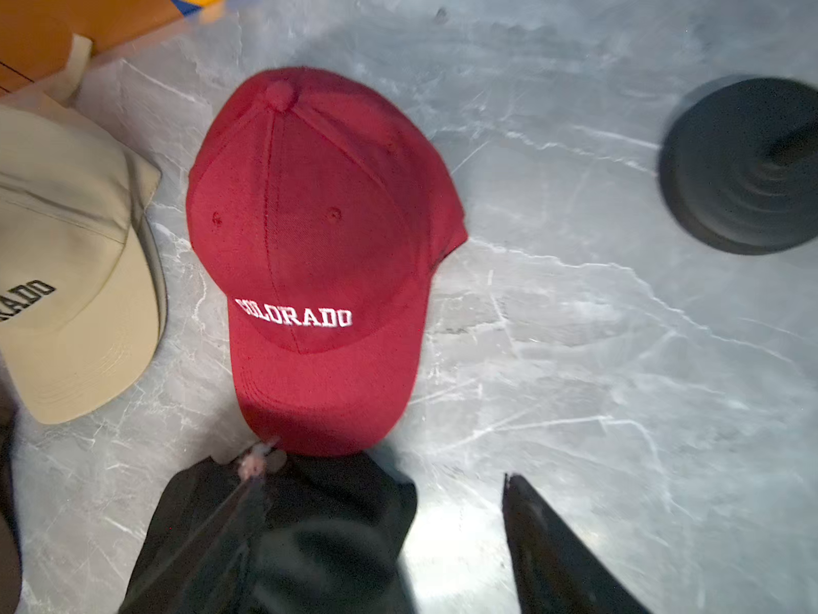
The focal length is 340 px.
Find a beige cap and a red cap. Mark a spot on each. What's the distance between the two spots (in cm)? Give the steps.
Beige cap: pixel (27, 195), depth ≈ 26.2 cm
Red cap: pixel (323, 207), depth ≈ 19.1 cm
Offset across the image ≈ 24.0 cm
Depth offset = 26.2 - 19.1 = 7.1 cm
Straight-line distance = sqrt(offset across the image^2 + depth offset^2) = sqrt(24.0^2 + 7.1^2) = 25.0 cm
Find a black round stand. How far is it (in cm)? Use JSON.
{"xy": [763, 152], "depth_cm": 22.8}
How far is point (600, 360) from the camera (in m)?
0.26
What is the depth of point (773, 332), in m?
0.24
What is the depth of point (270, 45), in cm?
32.8
